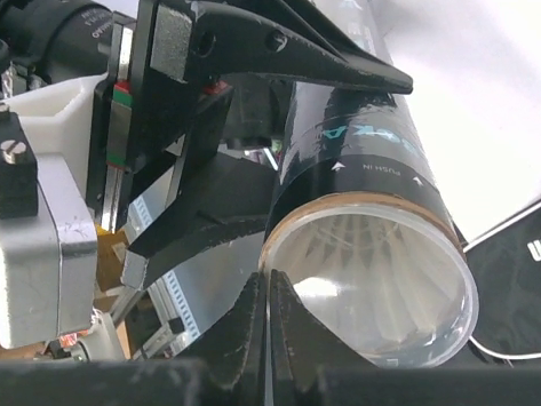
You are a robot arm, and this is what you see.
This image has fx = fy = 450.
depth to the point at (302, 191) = 14.6 cm
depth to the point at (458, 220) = 41.8 cm
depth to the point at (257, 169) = 24.7 cm
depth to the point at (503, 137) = 38.1 cm
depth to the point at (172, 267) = 19.6 cm
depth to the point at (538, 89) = 35.8 cm
